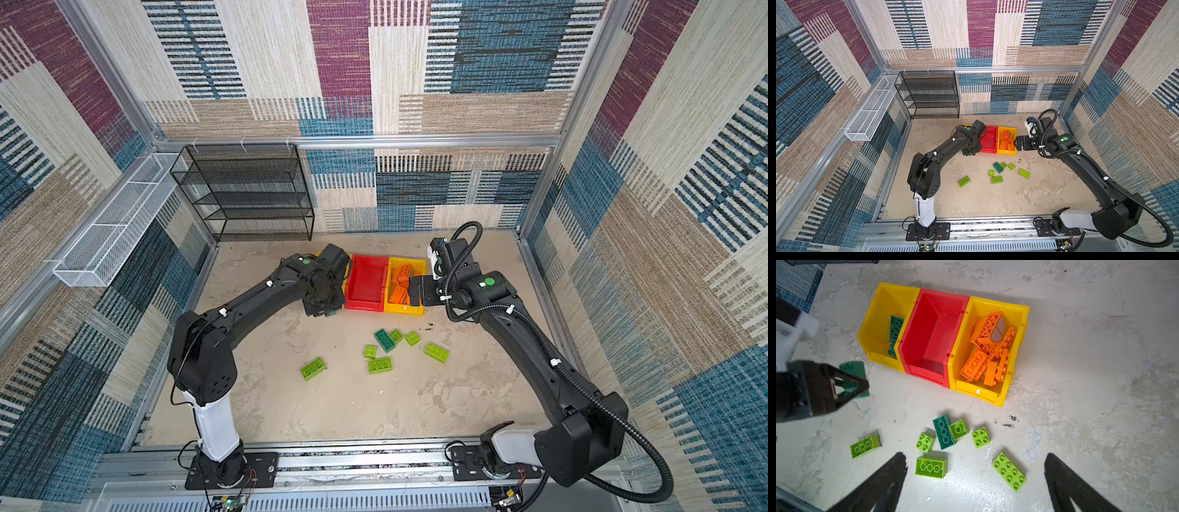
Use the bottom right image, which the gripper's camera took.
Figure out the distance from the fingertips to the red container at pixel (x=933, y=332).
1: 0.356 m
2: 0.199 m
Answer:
1
